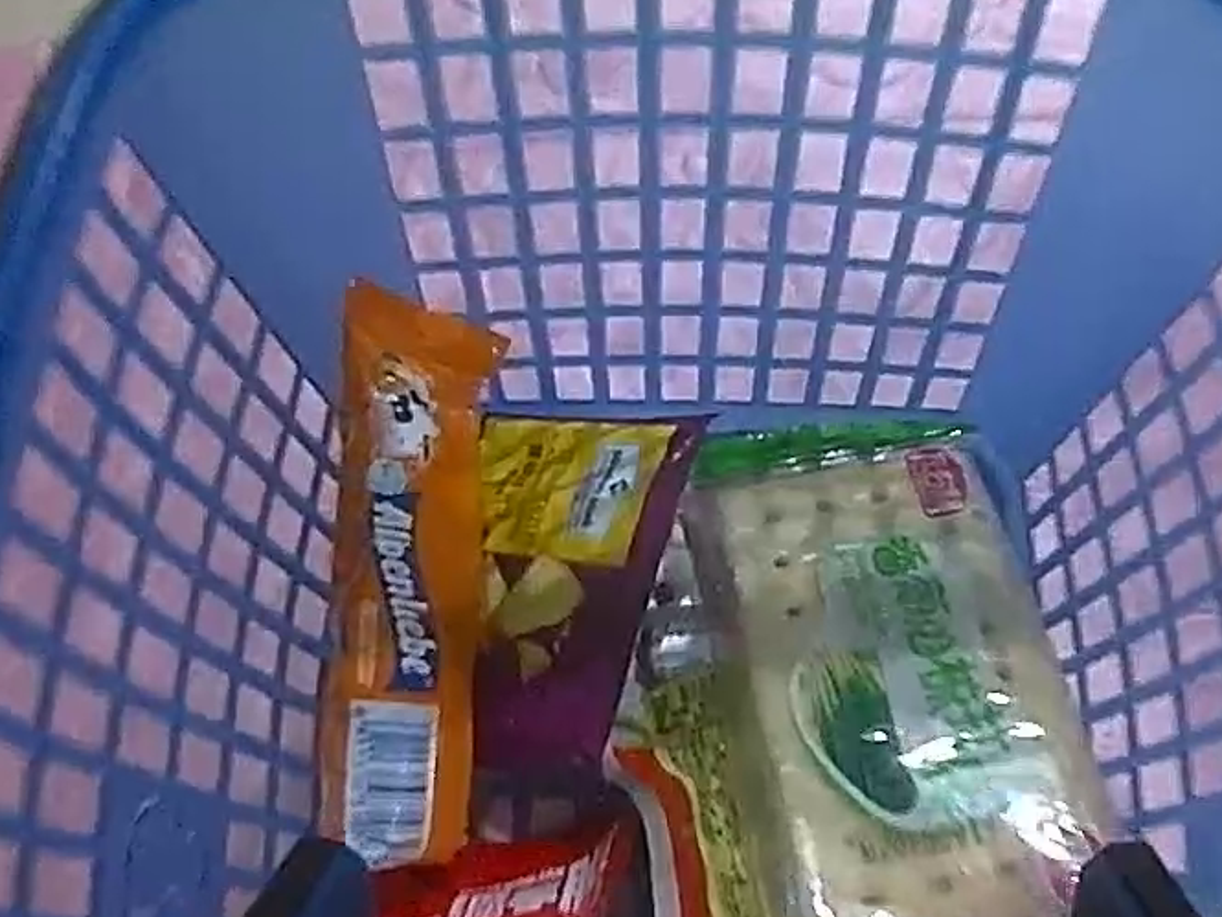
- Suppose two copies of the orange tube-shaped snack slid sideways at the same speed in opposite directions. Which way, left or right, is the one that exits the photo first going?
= left
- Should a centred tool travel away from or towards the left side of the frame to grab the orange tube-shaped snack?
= towards
